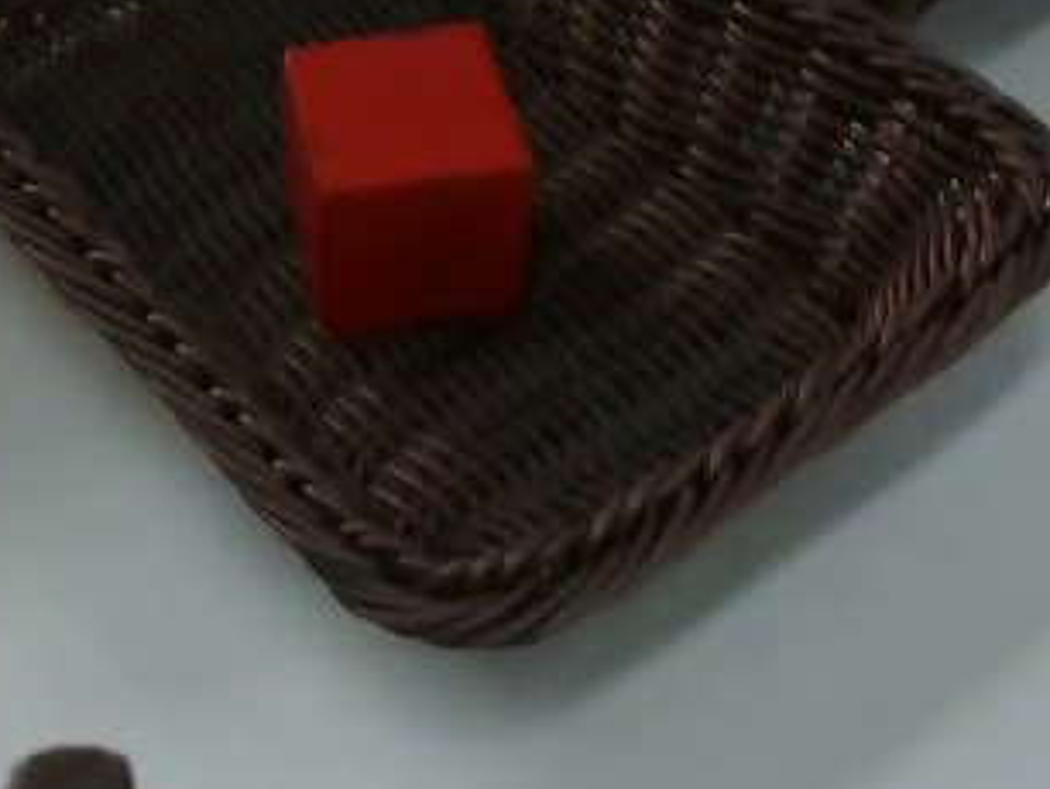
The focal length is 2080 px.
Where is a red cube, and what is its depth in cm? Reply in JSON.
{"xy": [410, 159], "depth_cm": 46.6}
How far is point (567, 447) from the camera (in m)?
0.470
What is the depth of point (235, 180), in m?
0.537
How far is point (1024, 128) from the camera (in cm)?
45.6
